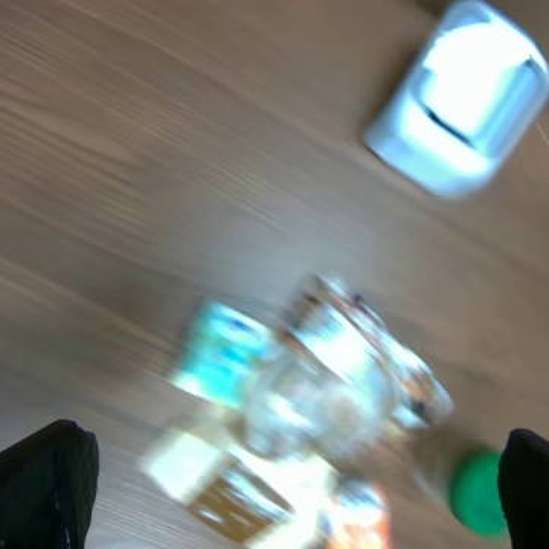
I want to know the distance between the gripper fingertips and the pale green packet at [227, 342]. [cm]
30.2 cm
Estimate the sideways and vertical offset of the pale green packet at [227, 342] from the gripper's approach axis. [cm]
5.2 cm left, 14.7 cm down
